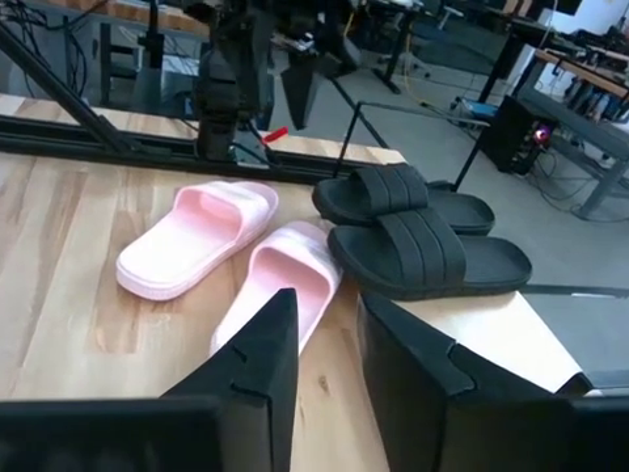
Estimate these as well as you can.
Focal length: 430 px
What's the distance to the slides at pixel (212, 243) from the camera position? Approx. 494 mm.
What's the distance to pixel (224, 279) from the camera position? Approx. 483 mm.
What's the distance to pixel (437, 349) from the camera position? Approx. 74 mm.
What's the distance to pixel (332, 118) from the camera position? Approx. 3440 mm.
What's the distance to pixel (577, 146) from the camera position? Approx. 3412 mm.
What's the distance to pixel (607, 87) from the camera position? Approx. 2950 mm.
